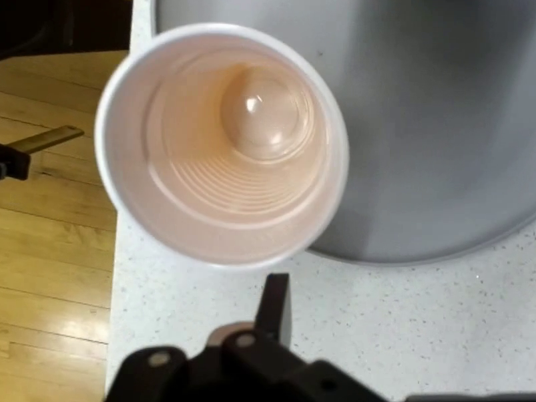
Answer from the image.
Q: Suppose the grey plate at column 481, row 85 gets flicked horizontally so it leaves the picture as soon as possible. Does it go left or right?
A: right
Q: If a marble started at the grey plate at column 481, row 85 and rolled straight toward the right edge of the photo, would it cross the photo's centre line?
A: no
